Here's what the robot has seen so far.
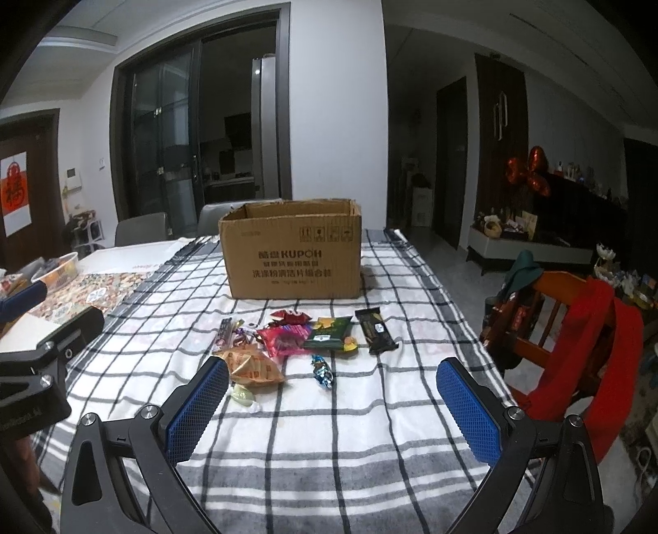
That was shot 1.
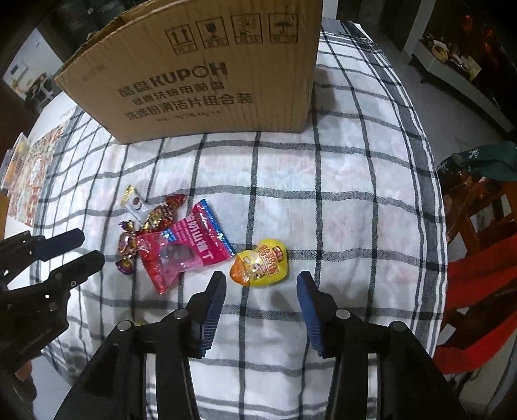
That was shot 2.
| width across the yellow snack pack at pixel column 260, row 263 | 2 inches |
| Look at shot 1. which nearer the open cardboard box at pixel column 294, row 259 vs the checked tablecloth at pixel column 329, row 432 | The checked tablecloth |
